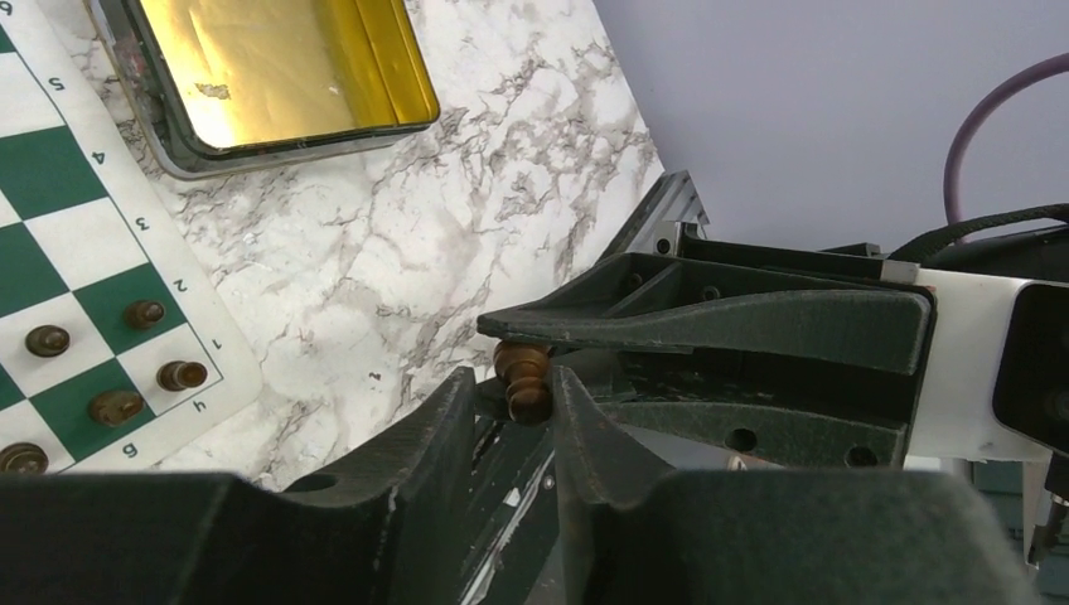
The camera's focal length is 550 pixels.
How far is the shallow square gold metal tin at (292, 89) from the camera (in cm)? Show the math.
True size ~ 18.0 cm
Endpoints: (126, 89), (431, 89)
Size in the image = 431 - 126 = 305 px
Distance from the camera = focal length * true size / size in the image = 550 * 18.0 / 305 = 32.5 cm
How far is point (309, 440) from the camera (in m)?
0.35
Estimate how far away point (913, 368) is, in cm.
15.0
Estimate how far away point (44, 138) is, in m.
0.26
